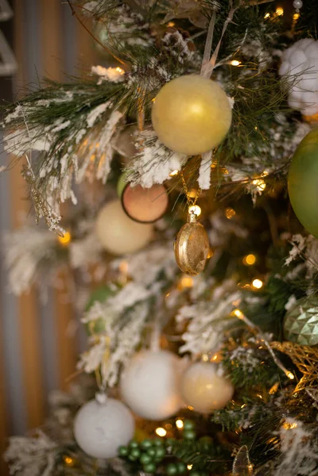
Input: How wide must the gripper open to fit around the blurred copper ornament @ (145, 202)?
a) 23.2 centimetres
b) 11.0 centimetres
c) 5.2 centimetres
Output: c
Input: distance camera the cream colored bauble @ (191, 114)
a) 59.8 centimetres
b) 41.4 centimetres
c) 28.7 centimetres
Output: a
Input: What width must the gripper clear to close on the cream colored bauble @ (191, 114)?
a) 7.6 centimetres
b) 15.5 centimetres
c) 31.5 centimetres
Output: a
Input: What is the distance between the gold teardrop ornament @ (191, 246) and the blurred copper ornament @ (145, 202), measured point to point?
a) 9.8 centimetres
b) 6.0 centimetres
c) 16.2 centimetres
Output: a
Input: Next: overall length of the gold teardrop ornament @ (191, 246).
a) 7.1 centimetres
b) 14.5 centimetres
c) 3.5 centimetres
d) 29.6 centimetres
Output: a
